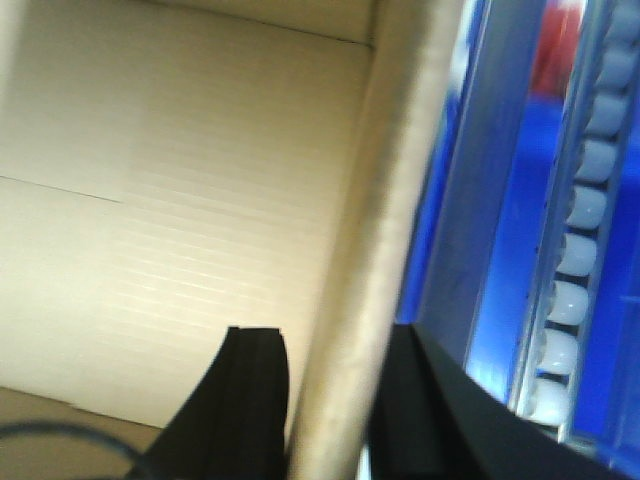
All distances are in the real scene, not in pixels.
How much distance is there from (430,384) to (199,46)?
283 millimetres

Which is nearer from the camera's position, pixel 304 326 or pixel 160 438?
pixel 160 438

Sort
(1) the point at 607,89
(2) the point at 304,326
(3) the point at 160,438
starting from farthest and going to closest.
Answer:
(1) the point at 607,89 → (2) the point at 304,326 → (3) the point at 160,438

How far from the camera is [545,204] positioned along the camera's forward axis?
0.332m

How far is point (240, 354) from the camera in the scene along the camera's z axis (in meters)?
0.098

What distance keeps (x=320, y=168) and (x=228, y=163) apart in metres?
0.057

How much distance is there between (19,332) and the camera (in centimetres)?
30.5

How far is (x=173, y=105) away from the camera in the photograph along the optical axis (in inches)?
12.34

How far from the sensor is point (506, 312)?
0.313 meters

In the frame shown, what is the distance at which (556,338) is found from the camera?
338 millimetres

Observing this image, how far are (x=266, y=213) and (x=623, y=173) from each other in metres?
0.267

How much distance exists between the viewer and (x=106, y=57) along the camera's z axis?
1.044ft

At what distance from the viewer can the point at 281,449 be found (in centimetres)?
8.5

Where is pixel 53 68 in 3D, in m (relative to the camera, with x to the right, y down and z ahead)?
(-0.168, -0.098, 0.318)

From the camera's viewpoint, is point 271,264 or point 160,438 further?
point 271,264

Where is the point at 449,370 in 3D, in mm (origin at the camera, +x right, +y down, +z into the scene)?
(24, 27, 93)

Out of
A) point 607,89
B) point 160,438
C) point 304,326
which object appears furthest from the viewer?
point 607,89

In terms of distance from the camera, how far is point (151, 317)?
0.304 meters

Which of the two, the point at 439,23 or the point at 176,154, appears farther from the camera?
the point at 176,154

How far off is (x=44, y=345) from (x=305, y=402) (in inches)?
10.76

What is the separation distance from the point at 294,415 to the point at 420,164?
5.2 centimetres

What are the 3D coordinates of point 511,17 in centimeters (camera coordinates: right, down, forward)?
(12.8, -13.8, 33.6)

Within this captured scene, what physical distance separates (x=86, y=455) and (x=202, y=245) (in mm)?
123
